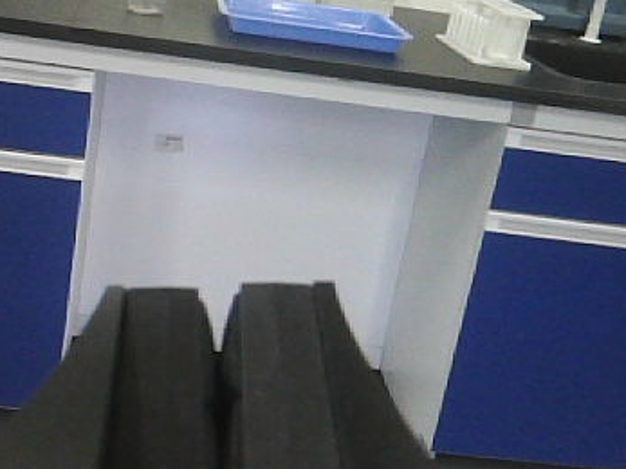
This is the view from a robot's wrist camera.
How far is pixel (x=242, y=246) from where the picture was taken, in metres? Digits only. 1.85
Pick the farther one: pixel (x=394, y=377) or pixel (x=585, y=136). pixel (x=394, y=377)
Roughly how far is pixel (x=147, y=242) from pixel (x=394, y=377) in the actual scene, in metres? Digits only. 0.58
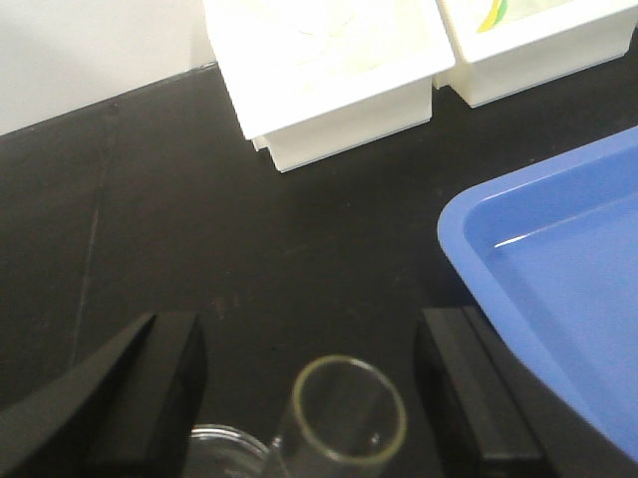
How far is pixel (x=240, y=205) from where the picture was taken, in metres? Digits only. 0.39
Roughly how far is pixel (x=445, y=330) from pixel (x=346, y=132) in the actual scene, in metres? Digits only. 0.28
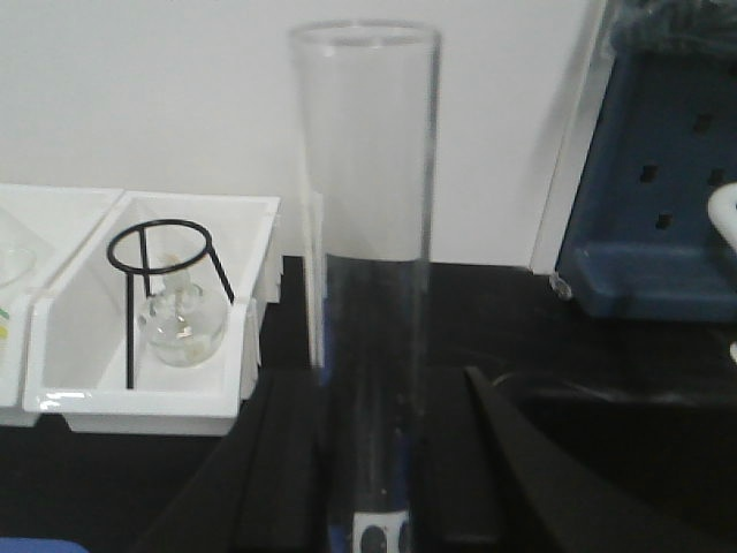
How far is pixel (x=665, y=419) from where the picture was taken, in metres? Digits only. 0.52
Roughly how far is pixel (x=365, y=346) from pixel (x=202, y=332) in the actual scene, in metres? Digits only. 0.43
